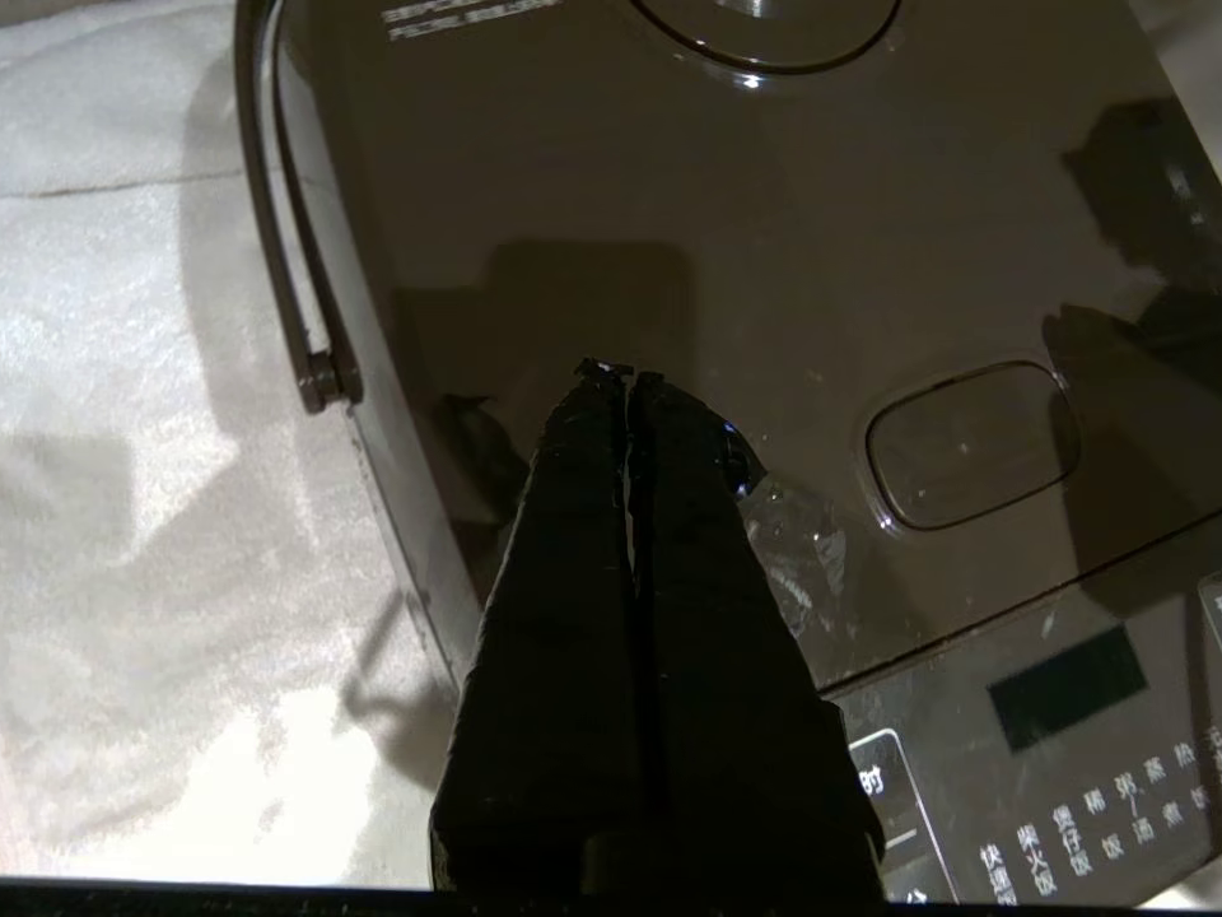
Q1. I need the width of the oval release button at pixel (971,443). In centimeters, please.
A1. 3.1 centimeters

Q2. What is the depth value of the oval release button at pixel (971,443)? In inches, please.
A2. 7.5 inches

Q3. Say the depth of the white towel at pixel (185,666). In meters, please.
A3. 0.360 meters

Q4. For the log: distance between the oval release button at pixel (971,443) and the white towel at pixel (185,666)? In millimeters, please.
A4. 316 millimeters

